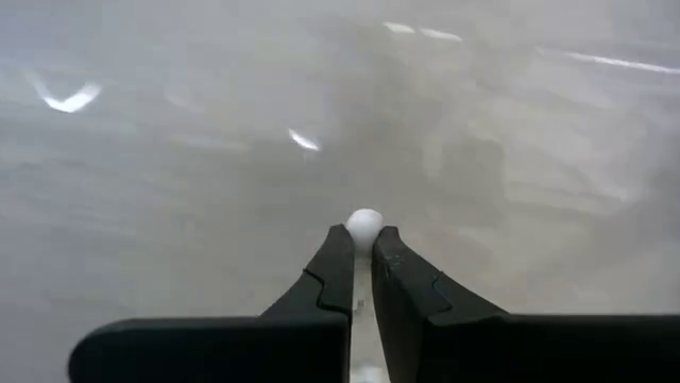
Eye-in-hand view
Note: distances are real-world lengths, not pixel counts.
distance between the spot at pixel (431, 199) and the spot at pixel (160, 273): 5 inches
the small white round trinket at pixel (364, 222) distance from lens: 4 inches
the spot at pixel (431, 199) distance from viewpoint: 5 inches
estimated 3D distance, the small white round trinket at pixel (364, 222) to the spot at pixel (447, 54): 3 inches
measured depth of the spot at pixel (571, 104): 5 inches
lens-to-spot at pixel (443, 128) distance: 5 inches
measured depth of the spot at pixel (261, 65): 5 inches
